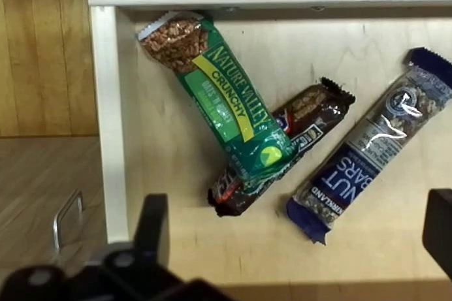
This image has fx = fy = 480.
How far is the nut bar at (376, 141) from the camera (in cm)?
34.8
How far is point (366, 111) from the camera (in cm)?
36.1
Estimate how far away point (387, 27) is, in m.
0.348
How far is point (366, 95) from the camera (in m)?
0.358
